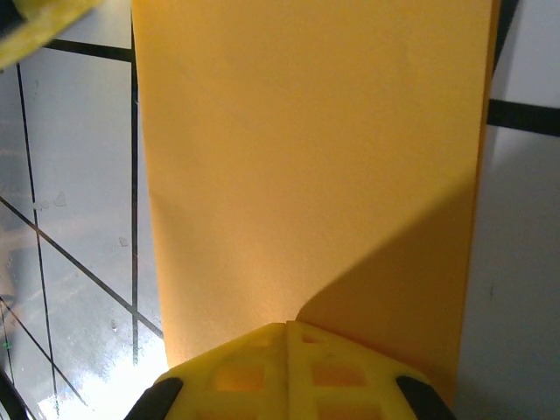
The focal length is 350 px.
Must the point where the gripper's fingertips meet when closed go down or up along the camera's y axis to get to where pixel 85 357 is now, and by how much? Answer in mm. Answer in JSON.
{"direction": "down", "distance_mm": 47}

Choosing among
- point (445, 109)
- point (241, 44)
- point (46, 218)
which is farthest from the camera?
point (46, 218)

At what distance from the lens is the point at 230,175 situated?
9.5 centimetres

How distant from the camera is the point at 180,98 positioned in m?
0.10

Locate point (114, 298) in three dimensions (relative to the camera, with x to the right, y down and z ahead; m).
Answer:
(-0.075, 0.038, 0.155)

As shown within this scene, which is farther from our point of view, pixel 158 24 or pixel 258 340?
pixel 158 24

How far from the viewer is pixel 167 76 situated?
0.10 m

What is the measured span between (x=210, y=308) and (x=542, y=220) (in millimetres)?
92

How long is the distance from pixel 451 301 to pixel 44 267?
222 millimetres

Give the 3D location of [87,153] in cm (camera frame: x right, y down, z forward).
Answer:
(-8.0, -2.5, 14.3)

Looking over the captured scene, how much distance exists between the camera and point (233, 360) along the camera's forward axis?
0.231 ft

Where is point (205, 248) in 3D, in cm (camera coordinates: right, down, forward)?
(-2.3, 1.1, 10.8)

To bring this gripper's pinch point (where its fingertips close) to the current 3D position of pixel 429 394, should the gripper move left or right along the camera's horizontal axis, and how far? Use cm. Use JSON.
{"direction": "right", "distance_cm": 2.3}

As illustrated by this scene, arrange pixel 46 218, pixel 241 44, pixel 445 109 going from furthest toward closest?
pixel 46 218
pixel 241 44
pixel 445 109

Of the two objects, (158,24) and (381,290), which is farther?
(158,24)

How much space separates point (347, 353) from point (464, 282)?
0.03 metres

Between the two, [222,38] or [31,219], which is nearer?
[222,38]

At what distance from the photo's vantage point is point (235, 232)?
99 mm

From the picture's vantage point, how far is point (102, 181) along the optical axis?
0.457ft

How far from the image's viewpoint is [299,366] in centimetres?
6.7

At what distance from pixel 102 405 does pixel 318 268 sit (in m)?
0.18

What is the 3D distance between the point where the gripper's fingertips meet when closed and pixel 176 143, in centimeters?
6.7

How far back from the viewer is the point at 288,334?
0.08m

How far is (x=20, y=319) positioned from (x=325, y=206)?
0.950 feet

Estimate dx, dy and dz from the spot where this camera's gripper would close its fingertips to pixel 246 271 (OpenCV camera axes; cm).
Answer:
(-1.2, -1.8, 0.6)

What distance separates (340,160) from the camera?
74 mm
